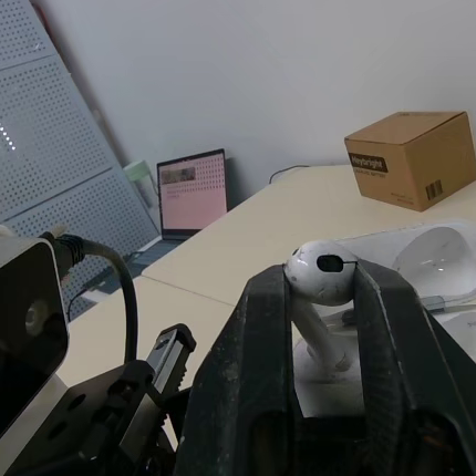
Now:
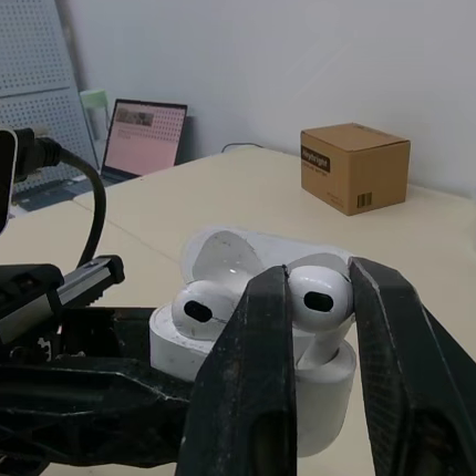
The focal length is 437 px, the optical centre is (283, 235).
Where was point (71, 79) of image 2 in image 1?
[112, 158]
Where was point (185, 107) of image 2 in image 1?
[222, 151]
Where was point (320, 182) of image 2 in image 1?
[380, 184]
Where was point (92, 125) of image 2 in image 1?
[142, 195]
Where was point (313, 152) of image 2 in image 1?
[364, 156]
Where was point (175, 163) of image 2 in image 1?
[228, 208]
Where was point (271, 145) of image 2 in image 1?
[317, 161]
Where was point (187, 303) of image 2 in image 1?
moved
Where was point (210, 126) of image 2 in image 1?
[251, 162]
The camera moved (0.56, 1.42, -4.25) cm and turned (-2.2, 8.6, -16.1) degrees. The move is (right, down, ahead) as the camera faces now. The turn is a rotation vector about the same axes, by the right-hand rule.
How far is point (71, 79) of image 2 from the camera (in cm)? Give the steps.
Match in image 1: (112, 158)
Lens distortion: small
Corrected for the turn = (112, 158) rotated by (2.2, -8.6, 16.1) degrees = (64, 77)
Disparity in x = 64 - 71 = -7 px, too small to triangulate
Estimated depth ≈ 131.9 cm
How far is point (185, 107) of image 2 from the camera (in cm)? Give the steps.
Match in image 1: (222, 151)
Lens distortion: small
Corrected for the turn = (222, 151) rotated by (2.2, -8.6, 16.1) degrees = (183, 107)
Disparity in x = 183 - 185 = -2 px, too small to triangulate
Estimated depth ≈ 104.5 cm
